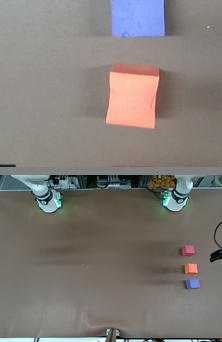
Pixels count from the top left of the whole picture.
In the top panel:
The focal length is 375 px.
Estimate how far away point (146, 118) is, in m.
0.452
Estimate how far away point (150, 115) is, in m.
0.452
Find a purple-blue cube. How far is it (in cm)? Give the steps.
Pixel: (136, 11)
Edge pixels: (111, 12), (165, 10)
Size in pixels = √((165 - 111)² + (12 - 10)²) = 54 px
True size ≈ 6.1 cm
Depth = focal length × true size / size in pixels = 375 × 6.1 / 54 = 42.4 cm
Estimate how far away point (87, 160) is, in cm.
51.2
